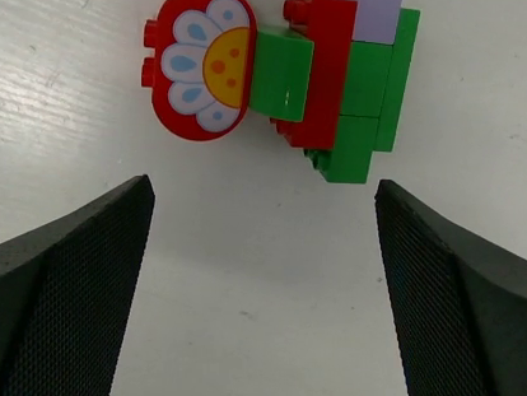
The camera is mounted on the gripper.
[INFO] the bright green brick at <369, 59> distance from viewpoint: 21cm.
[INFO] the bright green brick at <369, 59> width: 2cm.
